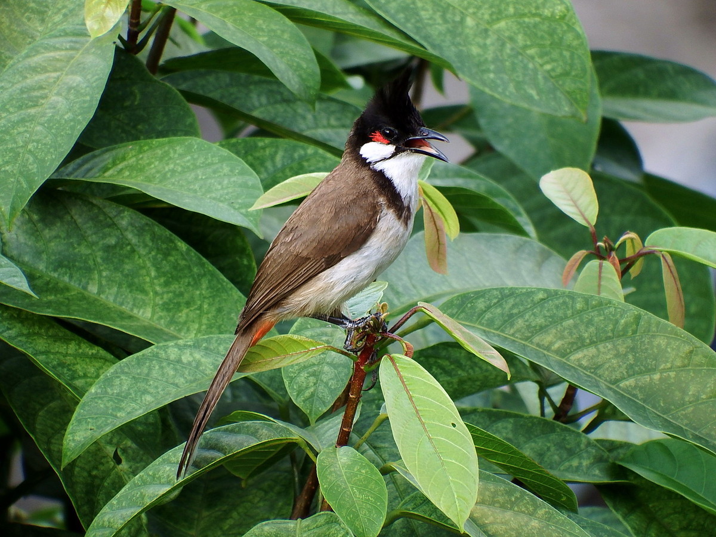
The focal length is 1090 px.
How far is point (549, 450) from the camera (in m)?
0.448
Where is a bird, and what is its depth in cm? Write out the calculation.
Location: (334, 232)
Opposite edges: (176, 476), (417, 112)
Size in the image = √((417 - 176)² + (476 - 112)²) = 437 px
Real size ≈ 21.1 cm
Depth = focal length · real size / size in the image = 1090 · 21.1 / 437 = 52.6 cm
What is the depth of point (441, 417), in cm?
37.5
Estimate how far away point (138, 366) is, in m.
0.417
